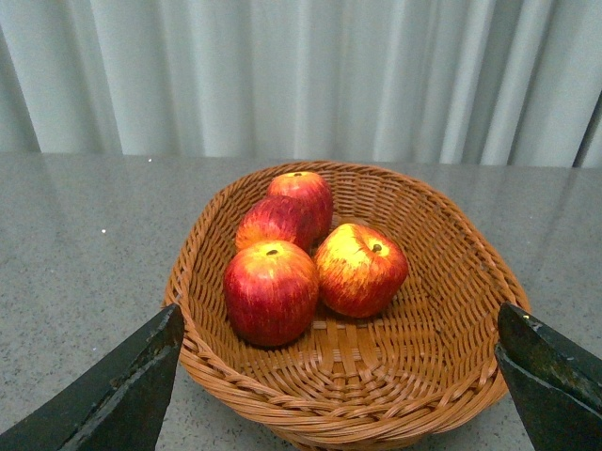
(1) Along the gripper's own up/down axis, how far is the apple basket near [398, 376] from the gripper's pointing line in millimeters? A rough figure will do. Number only. Count down as positive.
Solution: +135
(2) how much do we shift the wrist sideways to center the fingers on the red-and-yellow apple near [270, 279]
I need it in millimeters. A rough figure will do. Number only. Count left as positive.
Solution: +28
(3) In the direction the fingers point, how far is the apple basket ahead of the jaws in millimeters? A rough figure will do. Number only.
Solution: 86
(4) need to line the fingers up with the apple basket, which way, left or right?
Solution: right
(5) How far does the hand have to reach forward to get level with the red-and-yellow apple near [270, 279] in millimeters? A rough figure will do. Number only.
Solution: 113
